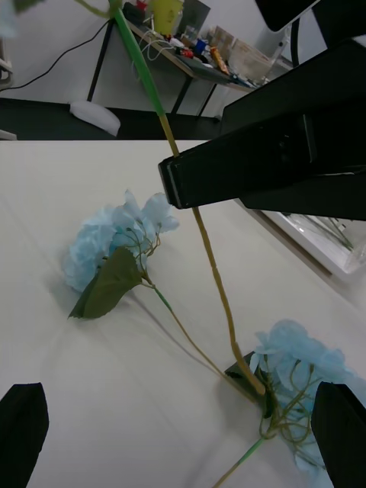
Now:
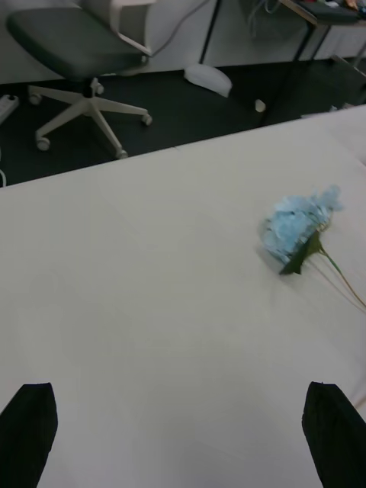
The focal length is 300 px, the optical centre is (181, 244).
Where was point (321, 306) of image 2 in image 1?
[138, 362]
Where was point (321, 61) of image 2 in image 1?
[207, 118]
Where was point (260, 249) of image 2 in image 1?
[53, 281]
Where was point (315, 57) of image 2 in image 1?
[202, 114]
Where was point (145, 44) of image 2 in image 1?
[4, 58]
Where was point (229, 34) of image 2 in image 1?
[118, 78]
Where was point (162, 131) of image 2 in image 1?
hidden
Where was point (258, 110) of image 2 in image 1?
hidden
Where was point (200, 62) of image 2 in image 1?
[88, 100]
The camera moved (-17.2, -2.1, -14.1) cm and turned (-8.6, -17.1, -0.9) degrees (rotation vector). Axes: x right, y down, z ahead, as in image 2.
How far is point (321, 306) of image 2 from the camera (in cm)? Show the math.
In image 1: (138, 362)
Lens distortion: small
Corrected for the turn = (138, 362) rotated by (8.6, 17.1, 0.9) degrees = (227, 312)
Shift in x = 227 - 321 = -94 px
Pixels from centre = 227 - 181 = 46 px
Depth = (focal length × move right - pixels from centre × move ahead) / shift = (300 × (-17.2) - 46 × (-14.1)) / (-94) = (-5160 - (-648.6)) / (-94) = -4511.4 / (-94) = 48.0 cm
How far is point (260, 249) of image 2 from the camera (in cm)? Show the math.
In image 1: (53, 281)
Lens distortion: small
Corrected for the turn = (53, 281) rotated by (8.6, 17.1, 0.9) degrees = (150, 233)
Shift in x = 150 - 260 = -110 px
Pixels from centre = 150 - 181 = -31 px
Depth = (focal length × move right - pixels from centre × move ahead) / shift = (300 × (-17.2) - (-31) × (-14.1)) / (-110) = (-5160 - 437.1) / (-110) = -5597.1 / (-110) = 50.9 cm
